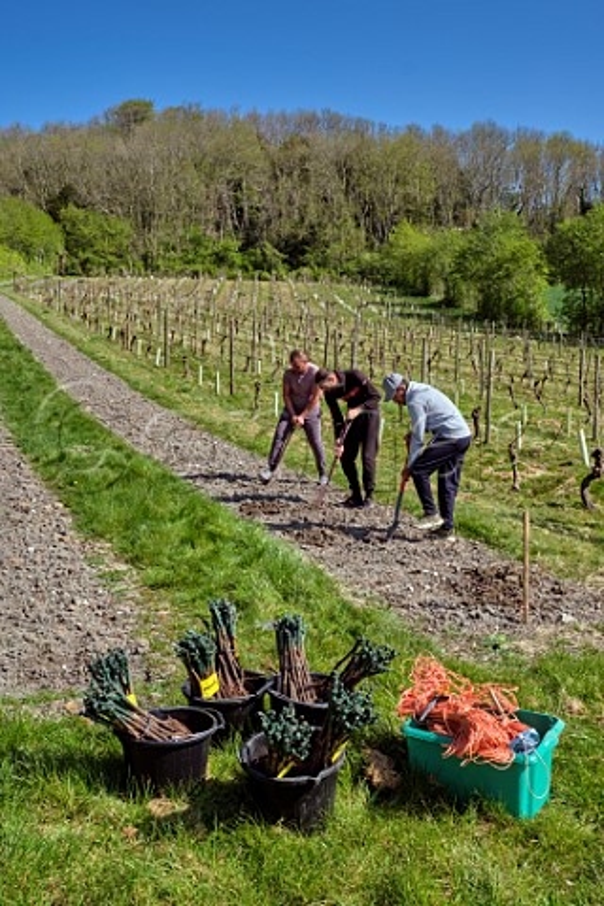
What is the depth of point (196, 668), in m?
4.539
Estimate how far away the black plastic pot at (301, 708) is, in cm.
447.3
